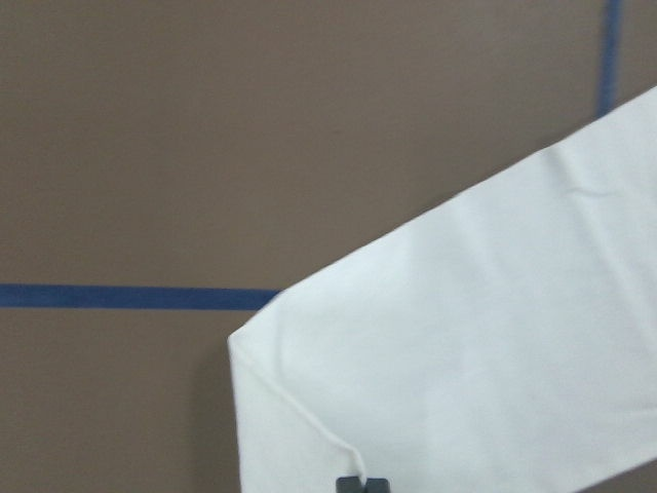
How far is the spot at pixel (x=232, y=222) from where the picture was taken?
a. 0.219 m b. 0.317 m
a.
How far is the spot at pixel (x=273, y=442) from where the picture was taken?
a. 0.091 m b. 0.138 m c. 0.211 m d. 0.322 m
c.
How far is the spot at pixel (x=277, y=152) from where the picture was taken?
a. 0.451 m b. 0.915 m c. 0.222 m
c.
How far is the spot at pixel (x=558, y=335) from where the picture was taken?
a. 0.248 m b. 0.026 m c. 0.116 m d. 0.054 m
a.
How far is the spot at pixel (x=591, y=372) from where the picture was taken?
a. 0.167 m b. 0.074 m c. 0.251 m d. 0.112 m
c.
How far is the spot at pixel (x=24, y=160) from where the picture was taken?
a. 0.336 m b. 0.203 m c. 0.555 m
b.
